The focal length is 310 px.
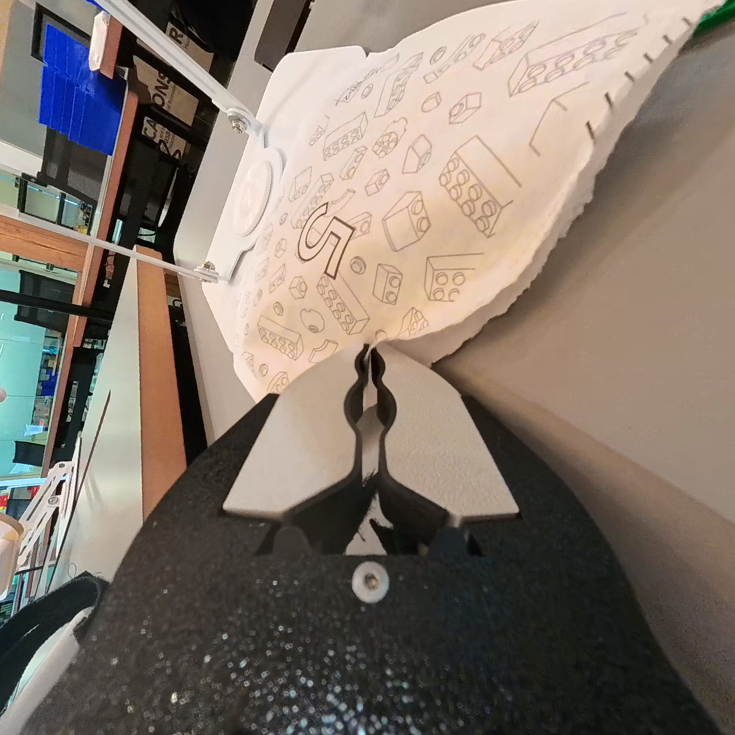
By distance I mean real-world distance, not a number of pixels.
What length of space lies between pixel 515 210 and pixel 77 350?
232.8 cm

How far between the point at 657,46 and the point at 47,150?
2581mm

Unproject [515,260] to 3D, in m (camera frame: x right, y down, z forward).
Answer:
(0.044, -0.032, 0.092)

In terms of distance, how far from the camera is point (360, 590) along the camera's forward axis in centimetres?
5.0

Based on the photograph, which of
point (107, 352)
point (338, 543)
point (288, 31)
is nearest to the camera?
point (338, 543)

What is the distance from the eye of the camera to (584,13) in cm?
8.4

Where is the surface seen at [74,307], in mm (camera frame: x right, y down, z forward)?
(-1338, -275, 1408)

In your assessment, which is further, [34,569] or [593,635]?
[34,569]

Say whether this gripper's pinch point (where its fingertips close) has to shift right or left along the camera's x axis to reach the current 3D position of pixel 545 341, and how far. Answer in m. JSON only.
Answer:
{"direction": "right", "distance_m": 0.056}

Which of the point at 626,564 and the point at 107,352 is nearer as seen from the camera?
the point at 626,564

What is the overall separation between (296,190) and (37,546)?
981 mm

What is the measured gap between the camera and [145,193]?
1312 millimetres

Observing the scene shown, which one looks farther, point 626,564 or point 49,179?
point 49,179

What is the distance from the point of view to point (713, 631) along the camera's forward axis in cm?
6.7

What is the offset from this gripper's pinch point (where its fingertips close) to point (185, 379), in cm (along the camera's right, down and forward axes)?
(-20.9, 2.4, 20.9)

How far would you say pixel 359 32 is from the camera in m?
0.197

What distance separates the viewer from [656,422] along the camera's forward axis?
0.078 metres

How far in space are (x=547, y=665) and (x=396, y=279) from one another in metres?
0.106

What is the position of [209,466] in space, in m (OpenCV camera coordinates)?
(-0.037, 0.023, 0.073)

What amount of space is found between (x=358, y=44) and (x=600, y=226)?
20.7 centimetres

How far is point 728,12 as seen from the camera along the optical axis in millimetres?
78

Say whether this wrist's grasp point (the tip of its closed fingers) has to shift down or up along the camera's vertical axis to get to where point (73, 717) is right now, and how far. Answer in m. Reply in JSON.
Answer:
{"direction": "down", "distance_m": 0.054}

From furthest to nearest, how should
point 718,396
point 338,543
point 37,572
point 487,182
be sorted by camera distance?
1. point 37,572
2. point 338,543
3. point 487,182
4. point 718,396

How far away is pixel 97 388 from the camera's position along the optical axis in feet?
1.810

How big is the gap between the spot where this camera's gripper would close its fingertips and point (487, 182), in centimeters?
7.8

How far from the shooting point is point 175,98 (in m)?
2.839

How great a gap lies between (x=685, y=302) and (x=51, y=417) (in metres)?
2.645
